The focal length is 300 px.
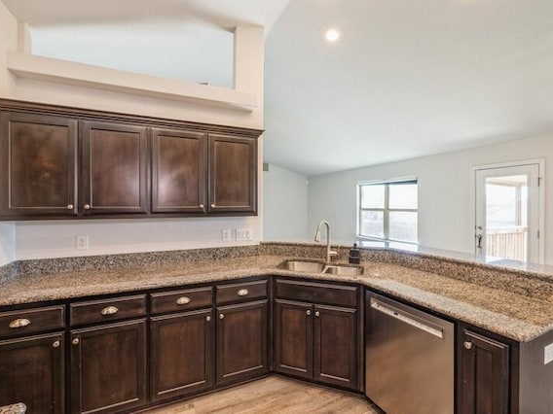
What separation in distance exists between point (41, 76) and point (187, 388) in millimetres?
2557

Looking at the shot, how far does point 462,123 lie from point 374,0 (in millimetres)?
2197

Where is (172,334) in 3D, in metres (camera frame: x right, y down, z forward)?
(-0.74, 0.92, 2.14)

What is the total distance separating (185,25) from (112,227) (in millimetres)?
1948

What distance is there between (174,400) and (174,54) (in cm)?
331

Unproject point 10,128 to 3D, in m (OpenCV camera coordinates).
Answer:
(-1.79, -0.53, 2.00)

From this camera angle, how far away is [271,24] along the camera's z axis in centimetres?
296

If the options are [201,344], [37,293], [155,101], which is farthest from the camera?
[155,101]

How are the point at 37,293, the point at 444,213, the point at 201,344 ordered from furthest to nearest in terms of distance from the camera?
the point at 444,213
the point at 201,344
the point at 37,293

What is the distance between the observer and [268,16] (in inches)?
111

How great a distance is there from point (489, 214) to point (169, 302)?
4361mm

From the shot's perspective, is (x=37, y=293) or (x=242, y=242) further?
(x=242, y=242)

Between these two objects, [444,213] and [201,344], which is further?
[444,213]

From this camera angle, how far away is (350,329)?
2240 mm

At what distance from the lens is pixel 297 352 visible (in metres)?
2.42

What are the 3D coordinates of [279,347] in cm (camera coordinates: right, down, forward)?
(3, 116, 248)

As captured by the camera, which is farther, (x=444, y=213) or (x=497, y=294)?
(x=444, y=213)

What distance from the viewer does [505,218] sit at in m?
4.09

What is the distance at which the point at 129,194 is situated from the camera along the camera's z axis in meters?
2.32

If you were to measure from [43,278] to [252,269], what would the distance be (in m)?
1.55

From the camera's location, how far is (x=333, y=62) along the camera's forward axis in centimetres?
333

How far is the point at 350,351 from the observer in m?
2.24

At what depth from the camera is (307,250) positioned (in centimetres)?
298
